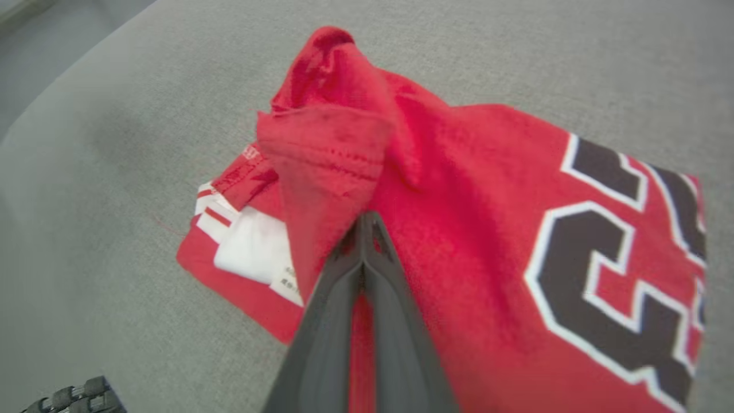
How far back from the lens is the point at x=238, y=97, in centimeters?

Looking through the camera, the point at x=238, y=97 is about 21.6 centimeters away.

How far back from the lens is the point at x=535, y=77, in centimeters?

Looking through the camera, the point at x=535, y=77 is about 17.5 centimeters away.

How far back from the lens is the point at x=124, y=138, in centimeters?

Looking through the camera, the point at x=124, y=138 is about 22.5 centimeters away.

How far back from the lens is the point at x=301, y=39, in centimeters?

Looking through the camera, the point at x=301, y=39 is about 24.0 centimeters away.

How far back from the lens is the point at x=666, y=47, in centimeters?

Looking through the camera, the point at x=666, y=47 is about 17.7 centimeters away.

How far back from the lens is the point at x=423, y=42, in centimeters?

Looking through the camera, the point at x=423, y=42 is about 21.1 centimeters away.

